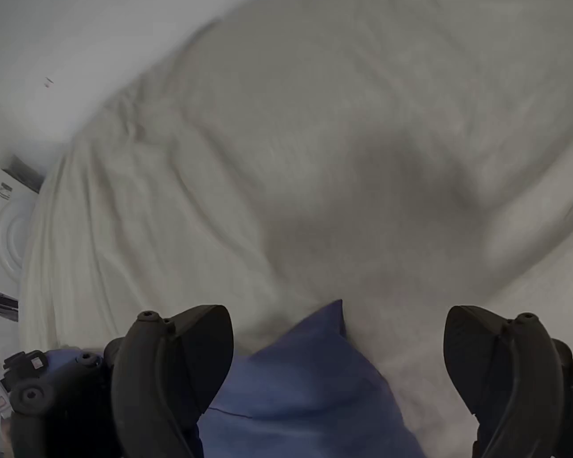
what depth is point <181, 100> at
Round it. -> about 31 cm
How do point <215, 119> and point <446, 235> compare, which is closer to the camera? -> point <446, 235>
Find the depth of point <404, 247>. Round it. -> about 14 cm
